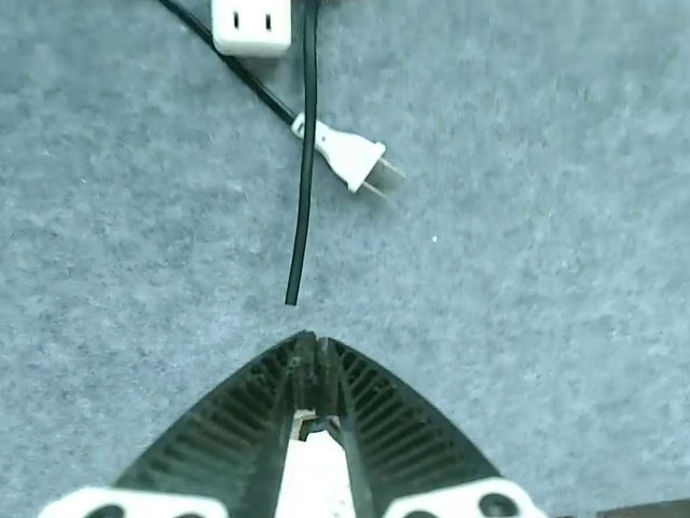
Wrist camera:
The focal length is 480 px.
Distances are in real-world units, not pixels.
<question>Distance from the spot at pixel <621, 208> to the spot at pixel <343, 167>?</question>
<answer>Approx. 13.3 cm.</answer>
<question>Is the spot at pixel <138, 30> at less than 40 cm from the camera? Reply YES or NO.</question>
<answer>YES.</answer>
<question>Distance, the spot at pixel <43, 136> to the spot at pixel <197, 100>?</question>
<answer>Approx. 6.8 cm.</answer>
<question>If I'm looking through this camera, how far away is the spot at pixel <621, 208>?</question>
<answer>Approx. 23.0 cm.</answer>
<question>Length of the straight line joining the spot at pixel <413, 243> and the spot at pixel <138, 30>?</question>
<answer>Approx. 14.9 cm.</answer>
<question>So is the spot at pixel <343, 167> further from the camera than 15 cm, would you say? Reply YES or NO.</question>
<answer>YES.</answer>
